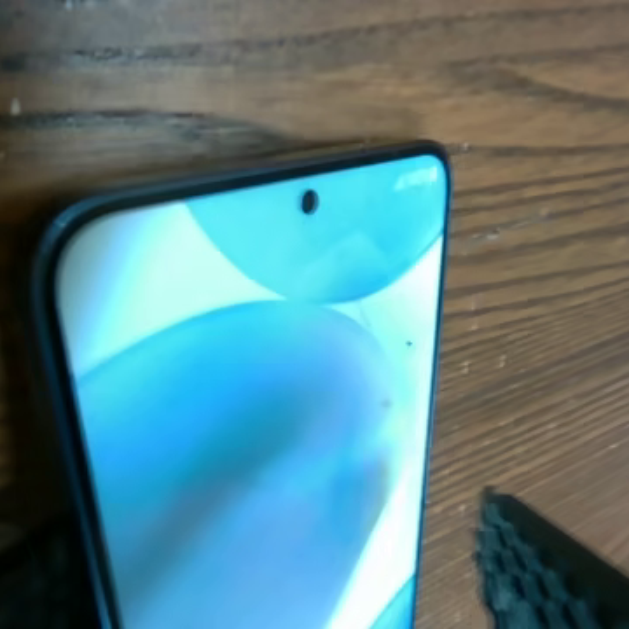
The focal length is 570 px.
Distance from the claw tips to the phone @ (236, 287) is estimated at 4.1 centimeters.
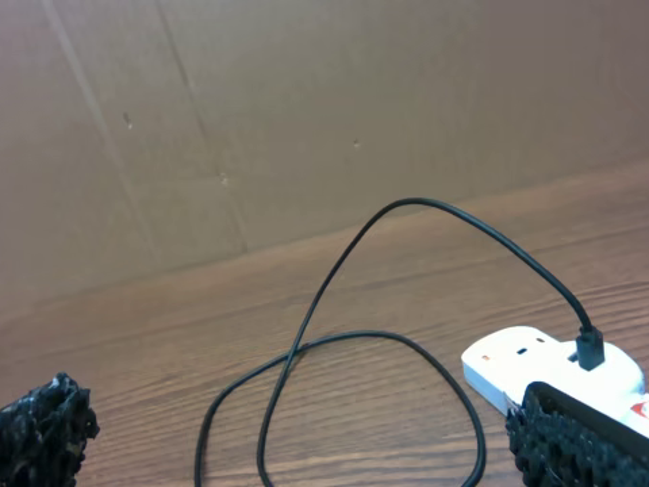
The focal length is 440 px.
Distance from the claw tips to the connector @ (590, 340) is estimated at 20.0 centimeters.
